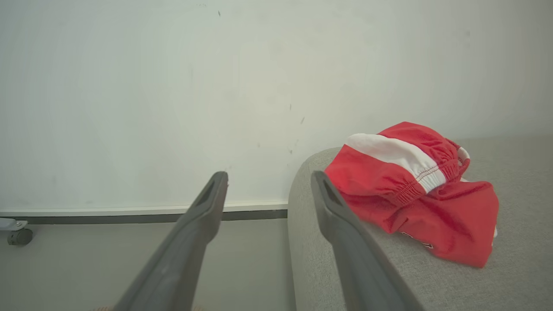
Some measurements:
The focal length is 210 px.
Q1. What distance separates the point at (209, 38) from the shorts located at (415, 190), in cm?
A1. 48.7

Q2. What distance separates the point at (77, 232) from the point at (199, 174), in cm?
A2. 50.2

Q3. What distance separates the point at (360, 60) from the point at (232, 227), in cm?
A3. 59.9

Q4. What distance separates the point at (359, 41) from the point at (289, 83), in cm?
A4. 17.7

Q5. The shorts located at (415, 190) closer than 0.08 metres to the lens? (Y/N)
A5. N

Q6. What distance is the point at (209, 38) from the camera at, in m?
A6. 0.447

